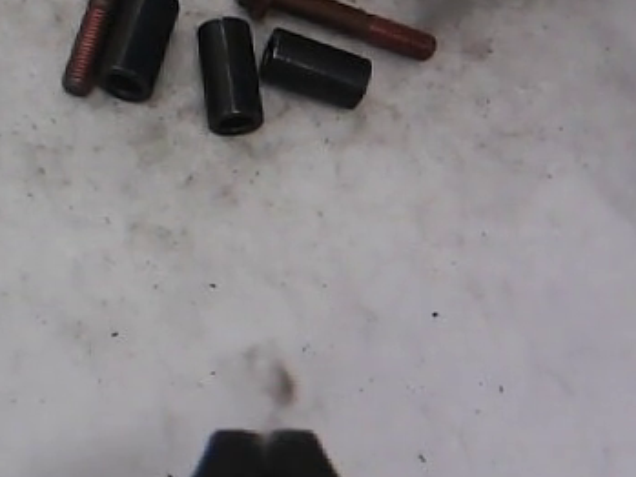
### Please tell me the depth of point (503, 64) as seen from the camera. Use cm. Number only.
34.5

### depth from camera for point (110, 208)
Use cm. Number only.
26.4

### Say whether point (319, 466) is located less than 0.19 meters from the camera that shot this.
Yes

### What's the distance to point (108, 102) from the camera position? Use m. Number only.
0.275

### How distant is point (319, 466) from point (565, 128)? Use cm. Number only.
26.7

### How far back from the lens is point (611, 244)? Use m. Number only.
0.335

